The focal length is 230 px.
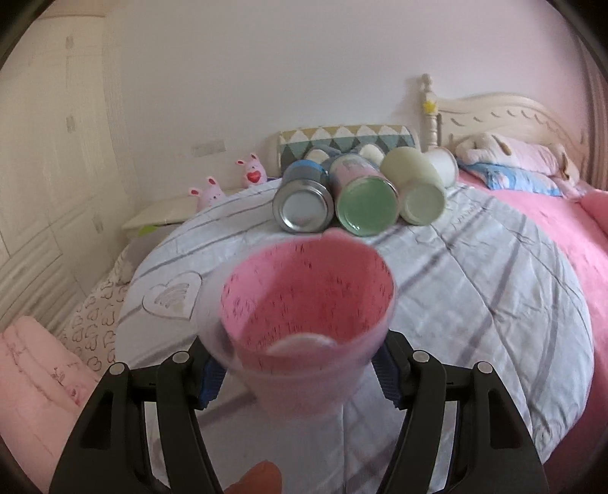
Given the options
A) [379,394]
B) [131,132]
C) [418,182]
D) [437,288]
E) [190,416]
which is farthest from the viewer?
[131,132]

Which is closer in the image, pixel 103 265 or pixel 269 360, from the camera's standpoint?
pixel 269 360

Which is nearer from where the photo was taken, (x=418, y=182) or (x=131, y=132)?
(x=418, y=182)

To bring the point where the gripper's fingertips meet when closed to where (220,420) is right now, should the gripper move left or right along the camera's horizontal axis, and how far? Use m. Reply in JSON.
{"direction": "left", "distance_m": 0.040}

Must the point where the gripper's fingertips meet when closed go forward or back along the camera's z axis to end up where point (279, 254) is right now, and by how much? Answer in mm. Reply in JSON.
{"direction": "back", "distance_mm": 27}

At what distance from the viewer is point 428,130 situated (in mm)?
999

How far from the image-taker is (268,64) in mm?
976

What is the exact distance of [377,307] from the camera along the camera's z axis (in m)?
0.090

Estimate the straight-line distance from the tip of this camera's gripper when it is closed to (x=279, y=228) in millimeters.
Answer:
155

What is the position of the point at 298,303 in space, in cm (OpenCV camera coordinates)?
(-0.1, 2.7, 11.6)

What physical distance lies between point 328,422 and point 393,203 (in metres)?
0.200

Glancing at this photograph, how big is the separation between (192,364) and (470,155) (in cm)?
123.5

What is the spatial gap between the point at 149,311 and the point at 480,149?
4.496ft

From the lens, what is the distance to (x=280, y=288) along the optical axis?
11.0cm

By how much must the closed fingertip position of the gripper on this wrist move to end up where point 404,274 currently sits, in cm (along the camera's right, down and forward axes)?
(8.4, -1.5, 4.3)

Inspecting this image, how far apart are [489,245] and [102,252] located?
81.54 inches

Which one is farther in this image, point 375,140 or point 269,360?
point 375,140

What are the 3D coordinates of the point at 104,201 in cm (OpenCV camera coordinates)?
(-153.2, -38.7, 133.8)

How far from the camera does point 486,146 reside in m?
0.792

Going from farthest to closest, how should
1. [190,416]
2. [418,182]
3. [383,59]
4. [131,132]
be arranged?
[131,132]
[383,59]
[418,182]
[190,416]

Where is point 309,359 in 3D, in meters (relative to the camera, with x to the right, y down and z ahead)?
(0.003, 0.034, 0.067)

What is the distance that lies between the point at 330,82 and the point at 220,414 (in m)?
1.337

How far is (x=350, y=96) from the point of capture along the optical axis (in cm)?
101.9

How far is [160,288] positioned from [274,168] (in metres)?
1.001

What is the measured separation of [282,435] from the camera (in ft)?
0.275

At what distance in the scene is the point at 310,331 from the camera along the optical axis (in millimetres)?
124

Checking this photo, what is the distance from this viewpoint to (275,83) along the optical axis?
3.402 ft
